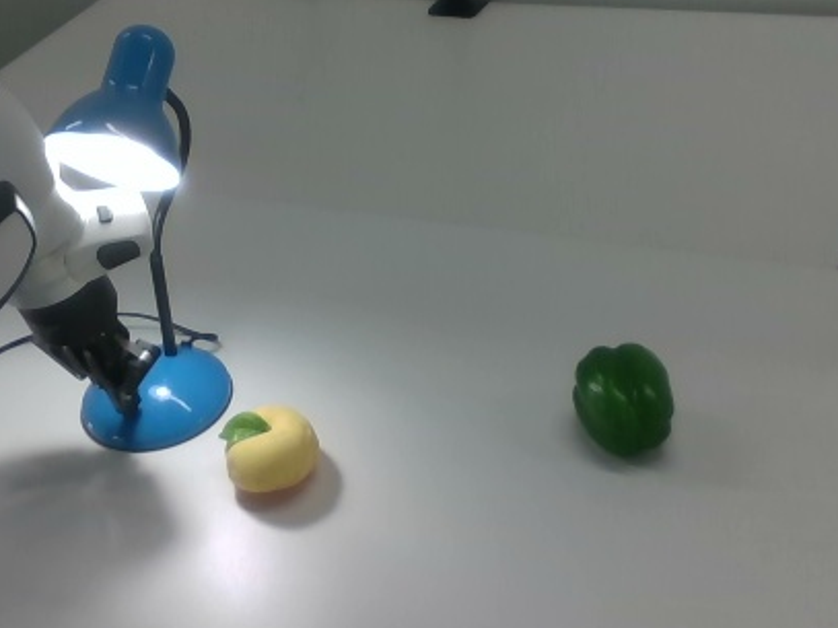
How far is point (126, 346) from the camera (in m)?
1.012
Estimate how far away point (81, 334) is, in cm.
98.3
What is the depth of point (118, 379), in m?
1.061
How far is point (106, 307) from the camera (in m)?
0.989
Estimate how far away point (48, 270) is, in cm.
92.4
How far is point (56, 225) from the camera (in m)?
0.915
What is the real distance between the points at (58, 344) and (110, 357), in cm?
4.9
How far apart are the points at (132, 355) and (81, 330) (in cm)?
5.2
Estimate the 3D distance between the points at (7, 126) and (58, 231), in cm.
9.6
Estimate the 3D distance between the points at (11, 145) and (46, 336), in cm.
18.7
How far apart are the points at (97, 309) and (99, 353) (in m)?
0.055
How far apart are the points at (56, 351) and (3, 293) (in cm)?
22.5
